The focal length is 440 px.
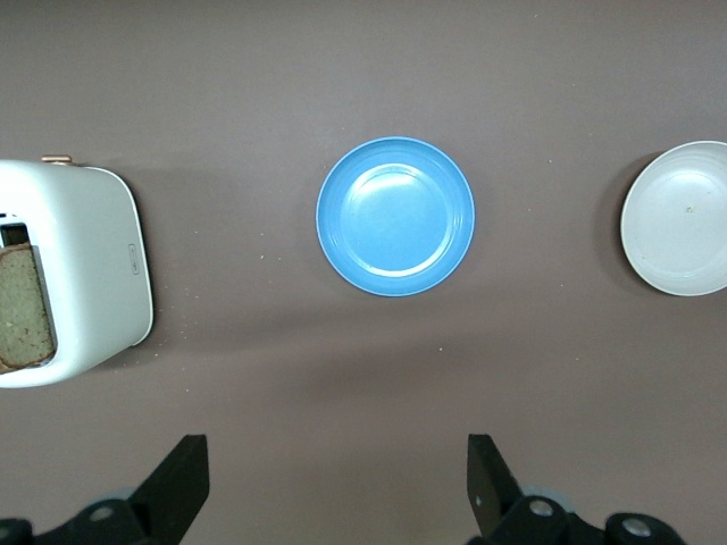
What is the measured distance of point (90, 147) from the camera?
55.2 centimetres

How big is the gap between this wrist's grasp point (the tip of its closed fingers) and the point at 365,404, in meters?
0.464

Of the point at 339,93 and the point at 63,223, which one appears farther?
the point at 339,93

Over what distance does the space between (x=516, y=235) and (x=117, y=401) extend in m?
0.589

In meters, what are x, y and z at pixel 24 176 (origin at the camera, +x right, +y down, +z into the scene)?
(-0.316, -0.093, 0.402)

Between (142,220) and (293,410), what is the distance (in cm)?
32.4

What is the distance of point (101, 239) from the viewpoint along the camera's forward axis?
0.471 meters

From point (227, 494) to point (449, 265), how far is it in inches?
17.89

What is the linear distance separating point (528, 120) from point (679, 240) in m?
0.253

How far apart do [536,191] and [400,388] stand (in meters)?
0.322

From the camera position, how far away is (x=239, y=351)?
59.8 cm

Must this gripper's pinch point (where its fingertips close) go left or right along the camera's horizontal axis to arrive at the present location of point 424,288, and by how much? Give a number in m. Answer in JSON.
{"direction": "right", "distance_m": 0.084}

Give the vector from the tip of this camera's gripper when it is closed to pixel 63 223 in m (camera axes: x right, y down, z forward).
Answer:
(-0.281, -0.114, 0.253)

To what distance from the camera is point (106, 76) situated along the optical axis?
0.539m

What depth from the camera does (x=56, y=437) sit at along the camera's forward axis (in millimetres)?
612

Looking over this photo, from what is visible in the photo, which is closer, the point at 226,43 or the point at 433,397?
the point at 226,43

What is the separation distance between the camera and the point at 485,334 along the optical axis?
0.601 m

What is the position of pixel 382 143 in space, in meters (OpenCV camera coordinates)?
(0.018, -0.165, 0.542)

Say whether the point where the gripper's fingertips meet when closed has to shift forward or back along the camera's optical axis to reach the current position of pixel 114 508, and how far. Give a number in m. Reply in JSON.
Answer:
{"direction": "back", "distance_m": 0.059}

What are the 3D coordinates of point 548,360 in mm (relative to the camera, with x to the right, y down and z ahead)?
(251, 116, 608)

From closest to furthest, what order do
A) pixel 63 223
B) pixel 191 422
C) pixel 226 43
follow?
pixel 63 223 → pixel 226 43 → pixel 191 422

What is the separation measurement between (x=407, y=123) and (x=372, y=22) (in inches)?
5.04

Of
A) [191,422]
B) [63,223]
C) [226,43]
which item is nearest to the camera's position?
[63,223]

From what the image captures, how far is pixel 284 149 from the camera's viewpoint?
558mm

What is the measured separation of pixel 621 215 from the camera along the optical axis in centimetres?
54.9

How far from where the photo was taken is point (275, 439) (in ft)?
2.030

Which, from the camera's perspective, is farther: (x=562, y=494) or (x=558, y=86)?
(x=562, y=494)
